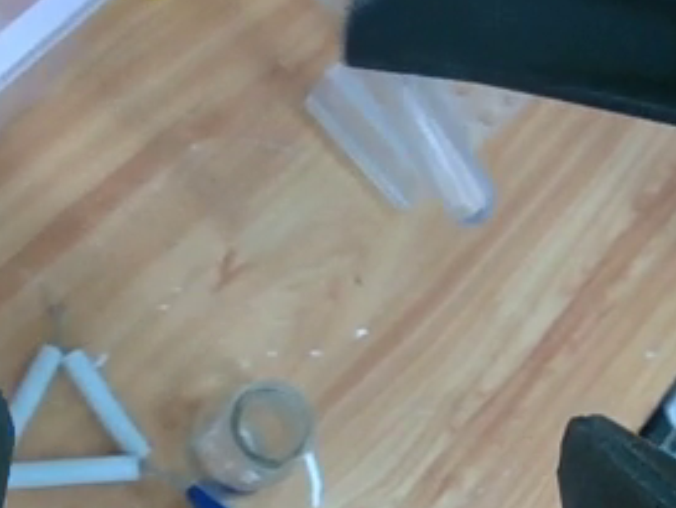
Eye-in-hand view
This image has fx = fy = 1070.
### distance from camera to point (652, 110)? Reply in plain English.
212 mm.

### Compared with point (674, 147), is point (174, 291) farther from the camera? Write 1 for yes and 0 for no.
0

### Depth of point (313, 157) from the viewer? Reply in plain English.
I'd say 537 mm.

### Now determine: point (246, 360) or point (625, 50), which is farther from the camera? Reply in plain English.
The farther one is point (246, 360).

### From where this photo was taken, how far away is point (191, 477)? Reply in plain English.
Maybe 463 mm.

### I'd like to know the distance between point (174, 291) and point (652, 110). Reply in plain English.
~311 mm

